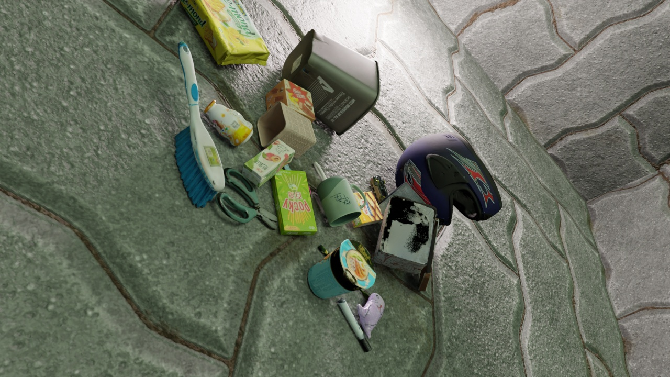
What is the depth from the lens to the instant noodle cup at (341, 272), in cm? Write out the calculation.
Opposite edges: (307, 282), (373, 265)
Physical size across the line of sight ≈ 14.6 cm
Size in pixels = √((373 - 307)² + (282 - 265)²) = 68 px
Focal length ≈ 480 px
Depth = focal length × physical size / size in pixels = 480 × 14.6 / 68 = 103.1 cm
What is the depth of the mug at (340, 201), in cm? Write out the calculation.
Opposite edges: (337, 175), (337, 226)
Physical size across the line of sight ≈ 12.5 cm
Size in pixels = 226 - 175 = 51 px
Depth = focal length × physical size / size in pixels = 480 × 12.5 / 51 = 117.6 cm
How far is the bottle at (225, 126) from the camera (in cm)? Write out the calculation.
Opposite edges: (208, 105), (248, 140)
Physical size across the line of sight ≈ 11.6 cm
Size in pixels = √((248 - 208)² + (140 - 105)²) = 53 px
Depth = focal length × physical size / size in pixels = 480 × 11.6 / 53 = 105.1 cm
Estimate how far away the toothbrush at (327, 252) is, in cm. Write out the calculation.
Opposite edges: (318, 245), (368, 296)
Physical size across the line of sight ≈ 17.0 cm
Size in pixels = √((368 - 318)² + (296 - 245)²) = 71 px
Depth = focal length × physical size / size in pixels = 480 × 17.0 / 71 = 114.9 cm
